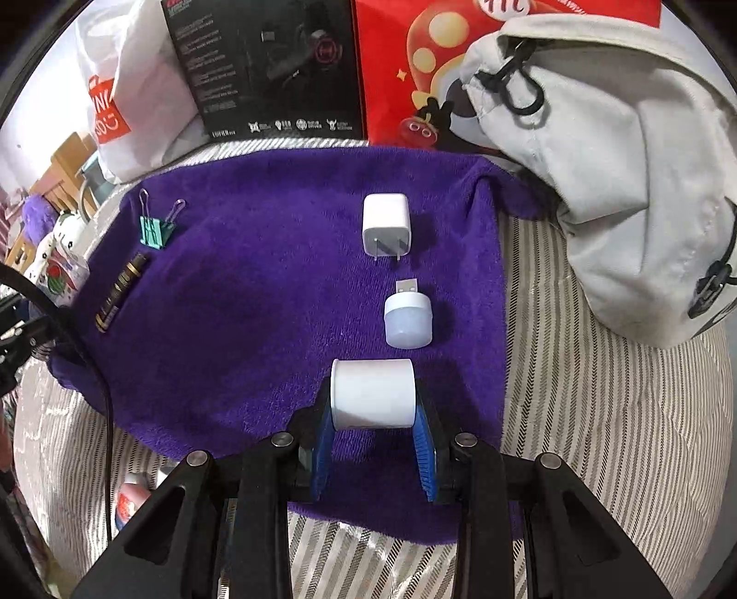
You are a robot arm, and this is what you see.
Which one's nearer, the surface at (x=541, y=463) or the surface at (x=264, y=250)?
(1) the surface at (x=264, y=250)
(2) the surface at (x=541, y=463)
(2)

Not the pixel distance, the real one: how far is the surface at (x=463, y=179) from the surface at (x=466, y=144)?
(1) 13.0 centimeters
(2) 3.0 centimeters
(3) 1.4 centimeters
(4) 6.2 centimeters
(4)

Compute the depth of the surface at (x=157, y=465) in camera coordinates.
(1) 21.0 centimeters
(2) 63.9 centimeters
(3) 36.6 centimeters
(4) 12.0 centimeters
(4)

